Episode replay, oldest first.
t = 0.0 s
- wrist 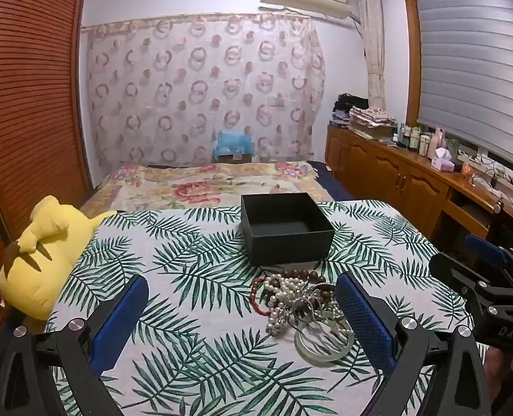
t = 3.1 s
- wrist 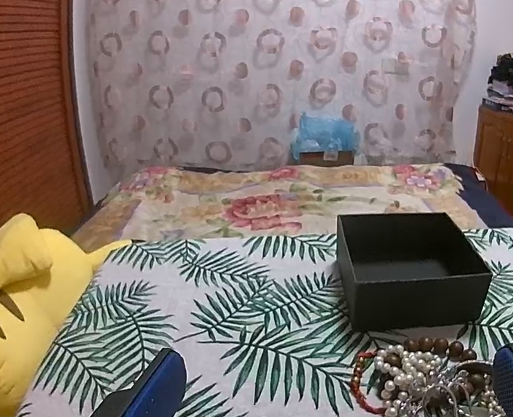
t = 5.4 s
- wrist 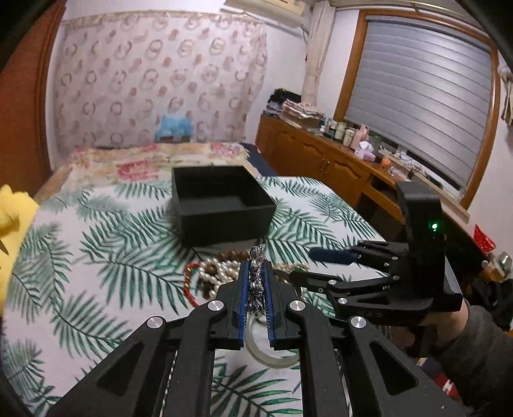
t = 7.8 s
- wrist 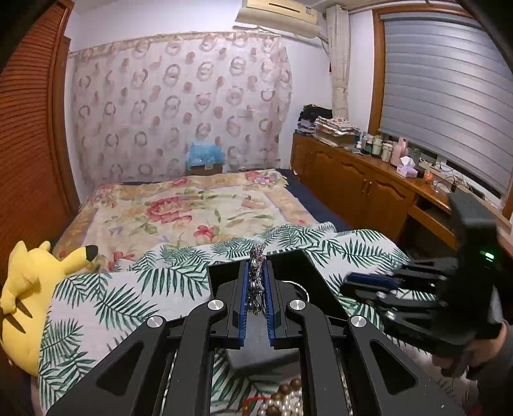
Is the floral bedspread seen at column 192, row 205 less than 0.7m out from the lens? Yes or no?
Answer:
No.
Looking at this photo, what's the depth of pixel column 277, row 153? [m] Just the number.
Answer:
2.102
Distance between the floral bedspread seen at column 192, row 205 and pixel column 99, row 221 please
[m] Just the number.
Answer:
0.533
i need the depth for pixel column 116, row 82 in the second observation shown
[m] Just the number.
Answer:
2.128
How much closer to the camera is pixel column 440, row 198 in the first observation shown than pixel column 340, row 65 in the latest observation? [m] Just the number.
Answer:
0.428
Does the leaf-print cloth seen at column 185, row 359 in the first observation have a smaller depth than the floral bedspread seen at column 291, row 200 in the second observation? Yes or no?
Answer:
Yes.
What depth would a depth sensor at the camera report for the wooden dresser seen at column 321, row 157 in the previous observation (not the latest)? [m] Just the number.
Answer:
1.487
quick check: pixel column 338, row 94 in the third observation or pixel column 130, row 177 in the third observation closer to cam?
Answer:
pixel column 130, row 177 in the third observation
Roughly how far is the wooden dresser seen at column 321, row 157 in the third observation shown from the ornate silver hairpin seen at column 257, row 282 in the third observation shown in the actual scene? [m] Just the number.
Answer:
1.566
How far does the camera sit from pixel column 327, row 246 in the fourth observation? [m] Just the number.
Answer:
0.354
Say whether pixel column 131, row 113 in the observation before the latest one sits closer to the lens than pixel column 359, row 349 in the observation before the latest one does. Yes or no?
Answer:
No.
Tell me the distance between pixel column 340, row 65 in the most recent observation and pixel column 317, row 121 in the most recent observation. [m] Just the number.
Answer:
0.774
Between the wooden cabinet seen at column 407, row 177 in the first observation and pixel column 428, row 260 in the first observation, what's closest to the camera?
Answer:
pixel column 428, row 260 in the first observation
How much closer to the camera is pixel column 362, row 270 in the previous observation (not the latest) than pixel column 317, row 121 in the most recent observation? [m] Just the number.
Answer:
1.346
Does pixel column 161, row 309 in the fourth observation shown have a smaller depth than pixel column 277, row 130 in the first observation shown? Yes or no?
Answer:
Yes.
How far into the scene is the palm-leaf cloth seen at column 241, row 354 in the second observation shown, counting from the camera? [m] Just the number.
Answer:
0.310
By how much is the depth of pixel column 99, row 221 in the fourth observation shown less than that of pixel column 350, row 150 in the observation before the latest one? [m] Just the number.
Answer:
0.633
